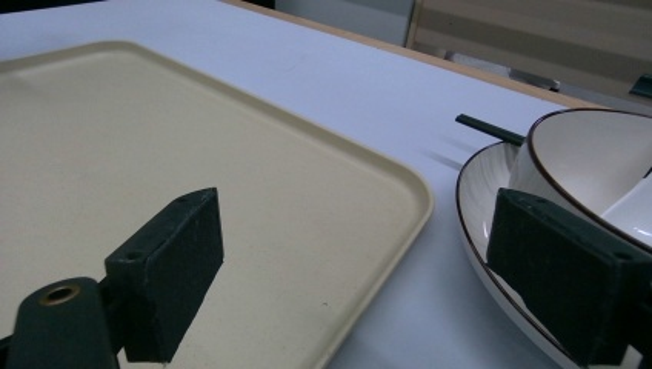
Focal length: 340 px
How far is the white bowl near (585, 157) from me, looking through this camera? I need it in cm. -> 17.3 centimetres
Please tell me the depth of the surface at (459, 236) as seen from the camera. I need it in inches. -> 7.6 inches
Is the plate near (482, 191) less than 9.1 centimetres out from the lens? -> nope
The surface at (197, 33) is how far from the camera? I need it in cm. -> 42.5 centimetres
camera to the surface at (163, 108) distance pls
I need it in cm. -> 27.2 centimetres
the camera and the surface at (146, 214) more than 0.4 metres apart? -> nope
